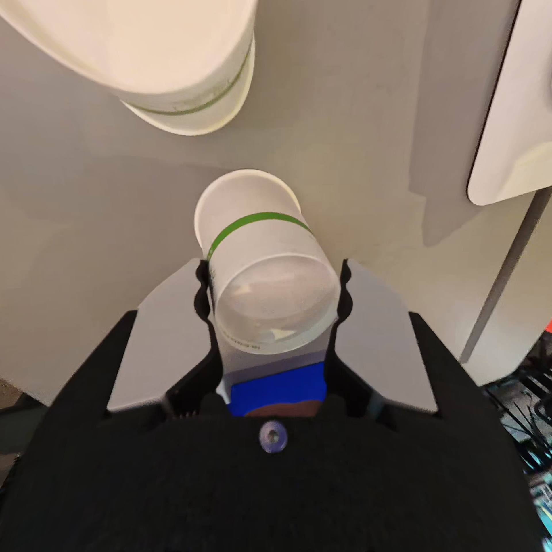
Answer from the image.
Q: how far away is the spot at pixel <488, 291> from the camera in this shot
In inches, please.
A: Maybe 13.0in.
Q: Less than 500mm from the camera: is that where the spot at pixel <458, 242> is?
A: Yes
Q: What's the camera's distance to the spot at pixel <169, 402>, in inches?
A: Looks like 2.4in.
